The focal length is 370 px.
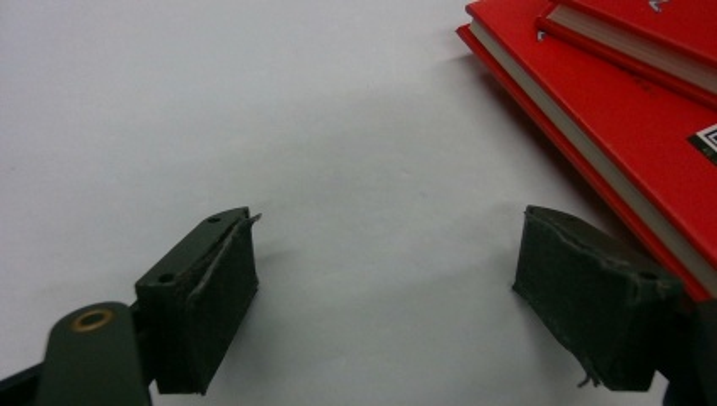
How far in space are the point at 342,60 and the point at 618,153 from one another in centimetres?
9.7

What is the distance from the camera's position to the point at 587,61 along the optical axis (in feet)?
0.361

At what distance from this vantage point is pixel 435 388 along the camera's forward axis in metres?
0.093

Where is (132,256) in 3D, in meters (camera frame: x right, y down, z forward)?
(-0.066, 0.016, 0.107)

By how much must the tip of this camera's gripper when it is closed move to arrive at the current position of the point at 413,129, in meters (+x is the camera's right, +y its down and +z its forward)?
(0.009, -0.033, 0.015)

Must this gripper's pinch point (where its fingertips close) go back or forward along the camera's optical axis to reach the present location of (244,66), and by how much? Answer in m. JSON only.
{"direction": "forward", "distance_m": 0.026}

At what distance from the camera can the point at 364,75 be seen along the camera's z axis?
0.139 m

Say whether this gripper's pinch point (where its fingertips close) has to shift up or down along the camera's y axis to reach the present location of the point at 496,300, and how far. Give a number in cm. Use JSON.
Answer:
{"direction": "down", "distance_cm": 2.0}

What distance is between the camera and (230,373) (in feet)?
0.309

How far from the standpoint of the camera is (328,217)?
11.3cm

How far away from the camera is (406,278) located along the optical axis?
10.5 centimetres

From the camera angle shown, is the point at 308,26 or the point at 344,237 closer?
the point at 344,237

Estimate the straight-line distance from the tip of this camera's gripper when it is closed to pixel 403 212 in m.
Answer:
0.006

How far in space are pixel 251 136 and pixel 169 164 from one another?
0.028 metres

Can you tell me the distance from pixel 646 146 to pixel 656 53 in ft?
0.091

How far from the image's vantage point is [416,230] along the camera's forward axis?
11.2 cm

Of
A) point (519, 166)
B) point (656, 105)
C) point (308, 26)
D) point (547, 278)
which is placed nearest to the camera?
point (547, 278)

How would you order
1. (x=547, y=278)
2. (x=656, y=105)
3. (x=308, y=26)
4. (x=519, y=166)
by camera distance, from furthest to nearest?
(x=308, y=26)
(x=519, y=166)
(x=656, y=105)
(x=547, y=278)

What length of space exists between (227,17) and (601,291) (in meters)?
0.161

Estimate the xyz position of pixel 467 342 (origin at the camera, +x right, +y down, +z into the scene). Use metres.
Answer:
(0.029, 0.037, 0.098)

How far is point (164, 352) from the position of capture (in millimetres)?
64

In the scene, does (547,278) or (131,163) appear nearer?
(547,278)

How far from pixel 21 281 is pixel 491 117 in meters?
0.155

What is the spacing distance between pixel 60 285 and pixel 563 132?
0.496 ft

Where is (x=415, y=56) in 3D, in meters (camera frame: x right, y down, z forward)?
(0.022, -0.057, 0.143)

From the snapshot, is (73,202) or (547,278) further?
(73,202)

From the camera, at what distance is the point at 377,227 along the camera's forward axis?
0.368 ft
